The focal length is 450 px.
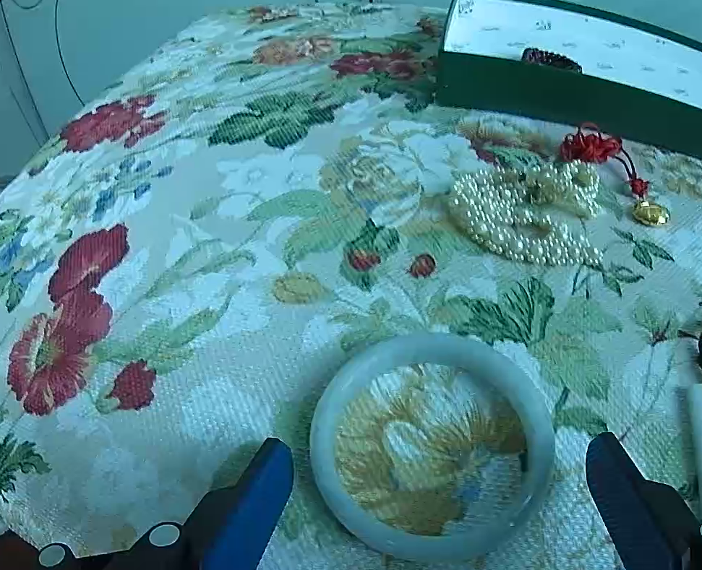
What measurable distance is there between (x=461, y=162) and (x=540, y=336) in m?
0.102

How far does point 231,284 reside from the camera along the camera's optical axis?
0.169 meters

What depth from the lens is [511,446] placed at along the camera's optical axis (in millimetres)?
118

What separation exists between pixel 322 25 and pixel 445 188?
0.910 ft

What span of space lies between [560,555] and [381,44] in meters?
0.353

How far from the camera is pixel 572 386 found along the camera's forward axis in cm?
12.8

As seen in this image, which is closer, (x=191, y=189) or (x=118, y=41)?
(x=191, y=189)

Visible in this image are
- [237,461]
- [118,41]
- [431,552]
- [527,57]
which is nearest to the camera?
[431,552]

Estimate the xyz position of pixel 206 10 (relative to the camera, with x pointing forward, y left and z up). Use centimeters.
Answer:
(50.2, 21.6, 37.4)

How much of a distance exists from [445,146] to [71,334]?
19.9 cm

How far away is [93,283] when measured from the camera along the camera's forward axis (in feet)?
0.596

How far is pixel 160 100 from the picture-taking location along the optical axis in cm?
29.5

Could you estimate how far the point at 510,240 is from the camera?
16.5 centimetres

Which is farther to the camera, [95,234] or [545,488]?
[95,234]

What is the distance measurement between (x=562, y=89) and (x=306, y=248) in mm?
167

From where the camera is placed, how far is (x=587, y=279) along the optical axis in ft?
0.511

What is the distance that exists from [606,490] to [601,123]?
218 mm

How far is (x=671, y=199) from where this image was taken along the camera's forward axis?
0.609 feet

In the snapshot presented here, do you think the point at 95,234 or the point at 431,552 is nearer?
the point at 431,552

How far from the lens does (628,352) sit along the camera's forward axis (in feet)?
0.437

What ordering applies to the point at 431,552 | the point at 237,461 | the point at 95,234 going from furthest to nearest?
the point at 95,234, the point at 237,461, the point at 431,552

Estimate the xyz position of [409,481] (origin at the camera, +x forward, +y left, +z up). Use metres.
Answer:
(0.116, -0.015, -0.055)

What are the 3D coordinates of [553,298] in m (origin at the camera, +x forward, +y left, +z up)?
(0.151, -0.074, -0.004)
